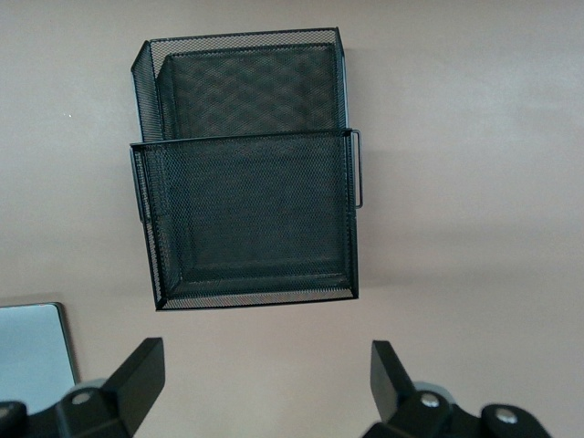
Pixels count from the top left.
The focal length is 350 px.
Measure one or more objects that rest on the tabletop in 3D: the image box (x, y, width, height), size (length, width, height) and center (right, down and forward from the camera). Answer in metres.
black mesh metal basket: [131, 29, 231, 280], [0.350, 0.258, 0.144], [-0.053, -0.080, 0.472] m

